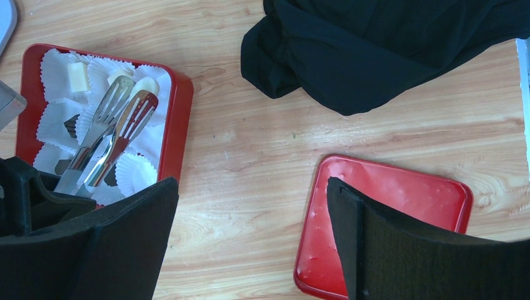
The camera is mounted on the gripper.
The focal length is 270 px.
Which one's nearer to the gripper jaws — the black cloth at pixel x=357, y=50 or the red box at pixel x=32, y=87? Answer: black cloth
